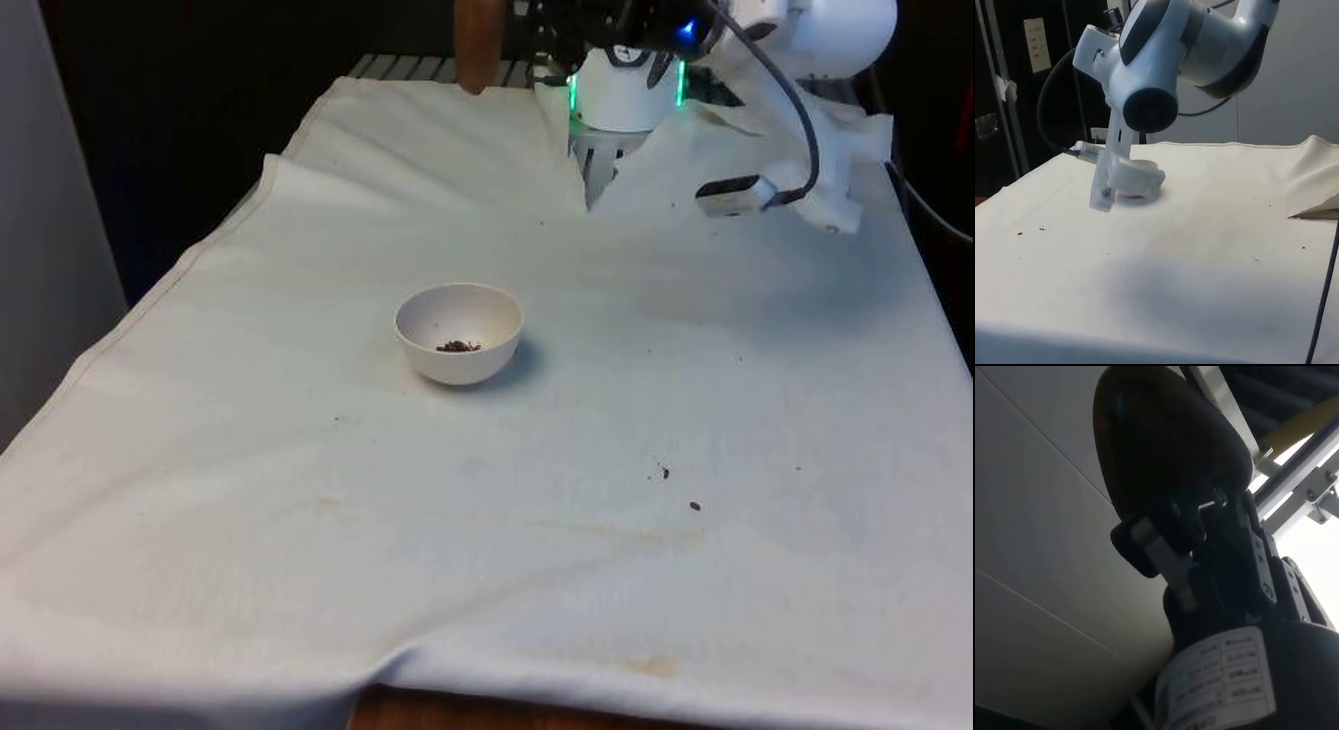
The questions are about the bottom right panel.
closer to viewer the spot at pixel <1321, 507> vs the spot at pixel <1004, 706>: The spot at pixel <1004, 706>
closer to viewer the spot at pixel <1337, 507> vs the spot at pixel <998, 552>: The spot at pixel <998, 552>
closer to viewer the spot at pixel <1062, 651> vs the spot at pixel <988, 501>: The spot at pixel <988, 501>
the spot at pixel <1097, 615> depth estimate: 166 cm
